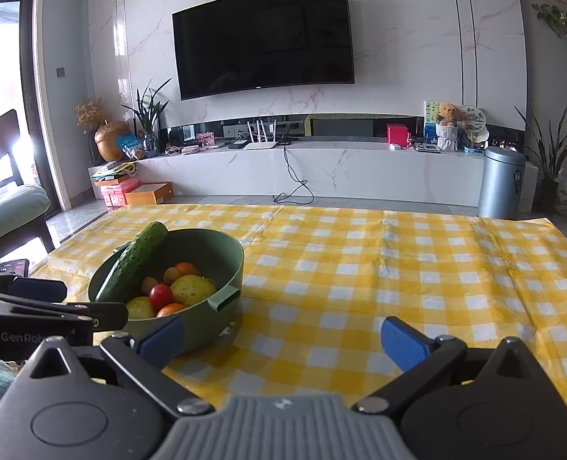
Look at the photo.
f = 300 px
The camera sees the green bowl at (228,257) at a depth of 394 millimeters.
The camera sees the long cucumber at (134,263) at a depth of 326 millimeters.
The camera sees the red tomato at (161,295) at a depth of 299 millimeters.
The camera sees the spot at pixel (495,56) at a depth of 1343 millimeters.
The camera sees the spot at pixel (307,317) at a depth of 355 millimeters.
